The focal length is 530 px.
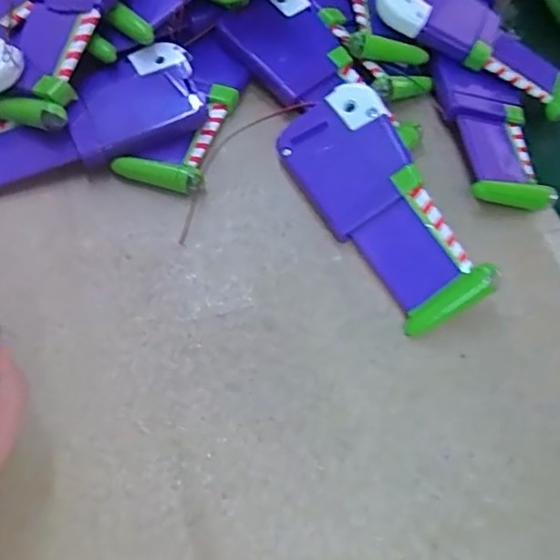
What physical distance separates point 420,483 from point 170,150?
183 mm

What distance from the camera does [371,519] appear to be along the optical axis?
0.188 meters

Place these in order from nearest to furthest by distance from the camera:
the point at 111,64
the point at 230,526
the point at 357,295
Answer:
the point at 230,526 < the point at 357,295 < the point at 111,64

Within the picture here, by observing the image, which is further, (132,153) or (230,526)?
(132,153)

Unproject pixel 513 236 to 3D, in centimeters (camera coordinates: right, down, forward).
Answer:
(11.2, -2.1, 25.3)

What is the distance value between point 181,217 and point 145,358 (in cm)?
7.0

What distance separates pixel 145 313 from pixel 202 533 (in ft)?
0.291

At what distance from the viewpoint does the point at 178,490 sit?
0.187m

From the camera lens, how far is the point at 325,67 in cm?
27.6

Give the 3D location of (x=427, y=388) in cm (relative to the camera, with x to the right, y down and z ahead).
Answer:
(6.0, 4.4, 21.4)

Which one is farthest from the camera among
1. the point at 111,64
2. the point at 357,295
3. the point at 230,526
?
the point at 111,64

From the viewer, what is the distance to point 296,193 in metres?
0.256

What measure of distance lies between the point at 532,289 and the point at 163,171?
178 mm

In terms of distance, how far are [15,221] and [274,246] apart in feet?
0.385

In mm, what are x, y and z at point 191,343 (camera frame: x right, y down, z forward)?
(-36, 26, 216)

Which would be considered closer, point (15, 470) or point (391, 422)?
point (15, 470)

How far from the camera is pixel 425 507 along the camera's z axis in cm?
19.2

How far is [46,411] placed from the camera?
196 mm

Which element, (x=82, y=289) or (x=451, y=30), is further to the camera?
(x=451, y=30)

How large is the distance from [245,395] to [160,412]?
33 millimetres

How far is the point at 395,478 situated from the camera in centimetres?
19.6

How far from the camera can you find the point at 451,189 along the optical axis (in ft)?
0.880

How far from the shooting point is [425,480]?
19.6 cm
